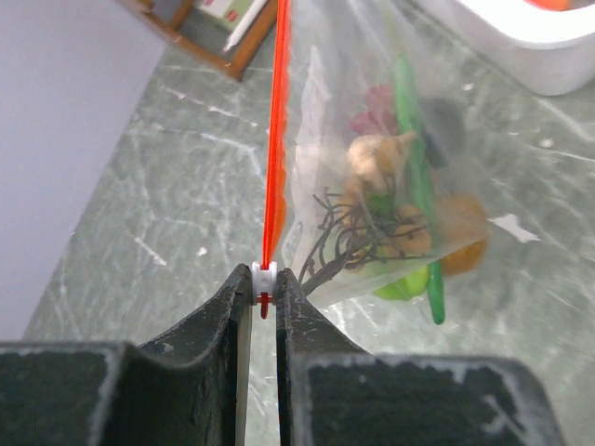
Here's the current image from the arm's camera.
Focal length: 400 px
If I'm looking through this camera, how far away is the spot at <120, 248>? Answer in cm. ~60 cm
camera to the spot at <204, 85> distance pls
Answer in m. ~0.59 m
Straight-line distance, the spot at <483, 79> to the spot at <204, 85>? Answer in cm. ~38 cm
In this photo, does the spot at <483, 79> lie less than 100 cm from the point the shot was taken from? Yes
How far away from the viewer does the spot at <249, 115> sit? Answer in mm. ~535 mm
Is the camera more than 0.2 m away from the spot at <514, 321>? Yes
